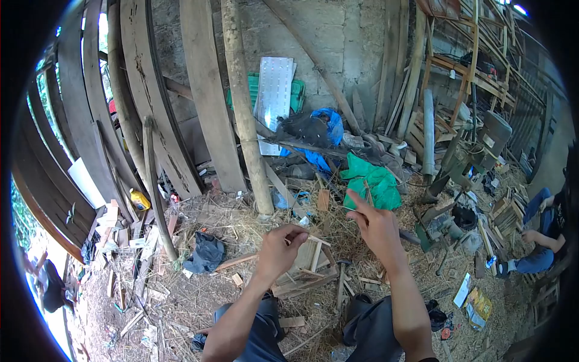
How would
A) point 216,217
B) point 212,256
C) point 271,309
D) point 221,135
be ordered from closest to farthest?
1. point 271,309
2. point 212,256
3. point 221,135
4. point 216,217

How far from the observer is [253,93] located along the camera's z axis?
44.94 inches

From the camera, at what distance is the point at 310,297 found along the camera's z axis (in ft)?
2.349

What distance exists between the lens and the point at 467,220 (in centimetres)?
79.3

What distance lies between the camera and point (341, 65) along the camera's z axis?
1.138m

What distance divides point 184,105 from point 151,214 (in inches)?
32.19

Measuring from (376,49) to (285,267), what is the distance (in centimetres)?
153.5

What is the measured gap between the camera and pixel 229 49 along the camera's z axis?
0.595 metres

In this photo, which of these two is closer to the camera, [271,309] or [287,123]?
[271,309]

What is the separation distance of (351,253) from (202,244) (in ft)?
2.463

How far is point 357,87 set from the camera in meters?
1.209

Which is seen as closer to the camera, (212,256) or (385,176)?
(212,256)

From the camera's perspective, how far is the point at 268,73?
105.0 centimetres

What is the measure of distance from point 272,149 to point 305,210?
1.535 ft

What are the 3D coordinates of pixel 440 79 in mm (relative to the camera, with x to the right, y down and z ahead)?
(1534, -1142, 1281)

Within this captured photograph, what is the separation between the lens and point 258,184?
88.8cm

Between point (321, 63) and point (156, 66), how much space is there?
95.3cm

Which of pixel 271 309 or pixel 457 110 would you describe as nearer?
pixel 271 309

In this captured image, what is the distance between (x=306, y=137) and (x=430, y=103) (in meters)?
1.038

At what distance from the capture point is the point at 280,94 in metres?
1.099

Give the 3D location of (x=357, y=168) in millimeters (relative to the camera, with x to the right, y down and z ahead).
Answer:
(317, -95, 936)

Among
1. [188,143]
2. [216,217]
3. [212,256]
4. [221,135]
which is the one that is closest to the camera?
[212,256]

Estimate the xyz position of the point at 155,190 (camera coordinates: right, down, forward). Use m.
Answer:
(-0.722, 0.022, 0.753)
